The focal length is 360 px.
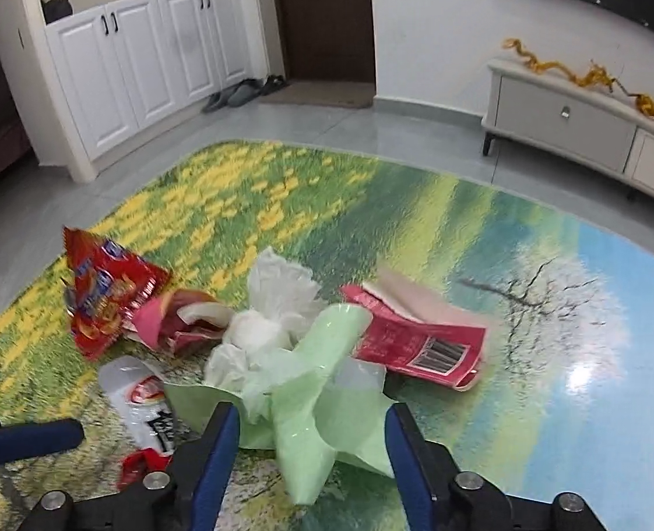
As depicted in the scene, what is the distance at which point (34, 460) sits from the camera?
5.13 inches

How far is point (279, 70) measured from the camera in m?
2.51

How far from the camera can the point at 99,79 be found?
1.46 metres

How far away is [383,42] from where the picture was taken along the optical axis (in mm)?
1570

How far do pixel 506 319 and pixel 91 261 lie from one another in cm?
24.7

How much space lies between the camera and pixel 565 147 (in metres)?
1.18

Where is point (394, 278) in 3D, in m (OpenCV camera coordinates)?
(0.033, 0.006, 0.172)

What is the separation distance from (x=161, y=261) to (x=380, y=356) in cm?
17.9

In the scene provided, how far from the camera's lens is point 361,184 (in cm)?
30.0

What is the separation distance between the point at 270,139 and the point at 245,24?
1.36 meters

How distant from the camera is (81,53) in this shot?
1.29 metres

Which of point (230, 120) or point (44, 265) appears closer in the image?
point (44, 265)

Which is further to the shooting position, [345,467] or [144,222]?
[144,222]

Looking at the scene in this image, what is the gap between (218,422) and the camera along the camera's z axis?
3.84 inches

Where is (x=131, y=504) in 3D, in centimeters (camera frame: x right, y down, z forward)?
(-4.4, 5.2, 5.8)

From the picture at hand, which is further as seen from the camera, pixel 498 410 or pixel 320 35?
pixel 320 35

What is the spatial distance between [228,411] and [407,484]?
0.06 meters
